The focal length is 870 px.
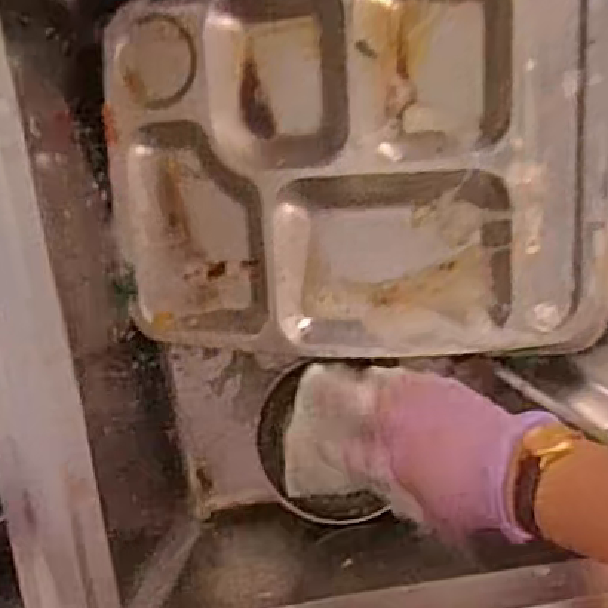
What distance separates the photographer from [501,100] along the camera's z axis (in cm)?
56.1

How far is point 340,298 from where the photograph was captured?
621 mm

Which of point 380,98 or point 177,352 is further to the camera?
point 177,352

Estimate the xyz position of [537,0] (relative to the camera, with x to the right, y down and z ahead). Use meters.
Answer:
(0.137, -0.176, 0.534)

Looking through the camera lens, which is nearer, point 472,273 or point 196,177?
point 472,273

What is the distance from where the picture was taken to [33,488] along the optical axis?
0.460 m

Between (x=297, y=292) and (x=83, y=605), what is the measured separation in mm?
264

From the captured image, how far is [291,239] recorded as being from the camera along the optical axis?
24.25 inches

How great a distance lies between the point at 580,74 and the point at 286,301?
0.778 ft

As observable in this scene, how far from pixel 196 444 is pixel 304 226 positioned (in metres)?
0.205

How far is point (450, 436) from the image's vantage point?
50.9 cm

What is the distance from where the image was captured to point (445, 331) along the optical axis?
573mm

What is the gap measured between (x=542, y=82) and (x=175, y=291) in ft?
0.958

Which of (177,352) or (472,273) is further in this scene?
(177,352)

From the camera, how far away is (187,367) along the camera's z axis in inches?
27.26

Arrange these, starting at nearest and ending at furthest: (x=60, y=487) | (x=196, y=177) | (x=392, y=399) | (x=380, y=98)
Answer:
(x=60, y=487)
(x=392, y=399)
(x=380, y=98)
(x=196, y=177)

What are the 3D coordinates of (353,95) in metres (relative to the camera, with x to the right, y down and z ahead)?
(0.033, -0.134, 0.585)

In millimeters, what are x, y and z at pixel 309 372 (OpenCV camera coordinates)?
(4, 49, 606)

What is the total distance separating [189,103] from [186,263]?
11.4 centimetres

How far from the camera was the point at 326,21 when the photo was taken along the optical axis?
0.600 meters

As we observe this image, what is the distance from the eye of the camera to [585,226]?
54.0cm

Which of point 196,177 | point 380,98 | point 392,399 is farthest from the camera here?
point 196,177

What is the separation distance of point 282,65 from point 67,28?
0.147m
